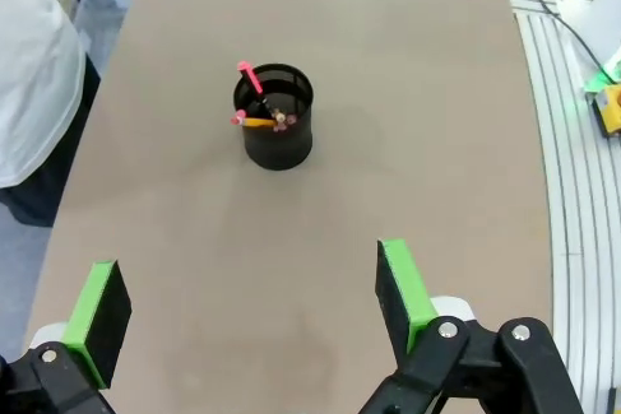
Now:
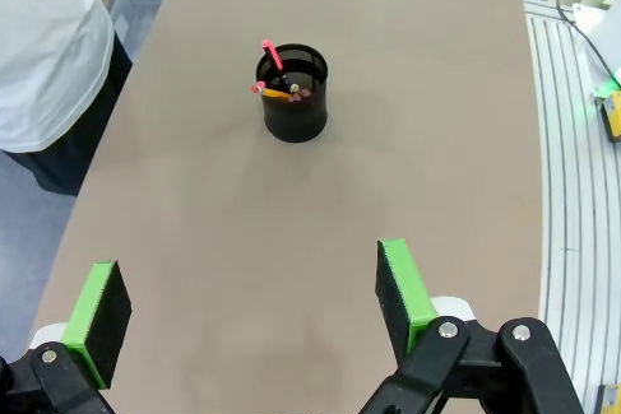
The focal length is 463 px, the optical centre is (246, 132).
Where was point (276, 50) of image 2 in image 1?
[253, 72]
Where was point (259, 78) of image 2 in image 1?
[237, 103]
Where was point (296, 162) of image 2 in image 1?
[283, 191]
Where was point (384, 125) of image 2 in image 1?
[374, 143]
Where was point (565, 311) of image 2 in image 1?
[571, 315]
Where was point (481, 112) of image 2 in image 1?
[476, 121]
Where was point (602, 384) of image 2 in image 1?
[613, 387]
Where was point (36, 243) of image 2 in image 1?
[13, 274]
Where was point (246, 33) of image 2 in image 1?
[217, 51]
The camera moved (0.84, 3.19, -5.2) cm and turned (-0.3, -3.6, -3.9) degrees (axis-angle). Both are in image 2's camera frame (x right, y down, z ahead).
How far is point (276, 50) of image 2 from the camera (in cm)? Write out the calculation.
In image 1: (253, 72)
Lens distortion: small
With the camera's turn undone = (253, 72) rotated by (0.3, 3.6, 3.9) degrees = (286, 71)
Disparity in y = 71 - 50 = 21 px
Pixels from centre = 71 - 132 = -61 px
Depth = (focal length · move down - pixels from centre · move ahead) / disparity = (463 · 3.19 - (-61) · (-5.2)) / 21 = (1476.97 - 317.2) / 21 = 1159.77 / 21 = 55.2 cm
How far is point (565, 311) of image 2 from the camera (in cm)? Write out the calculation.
In image 1: (571, 315)
Lens distortion: too large to triangulate
Estimated depth ≈ 54.2 cm
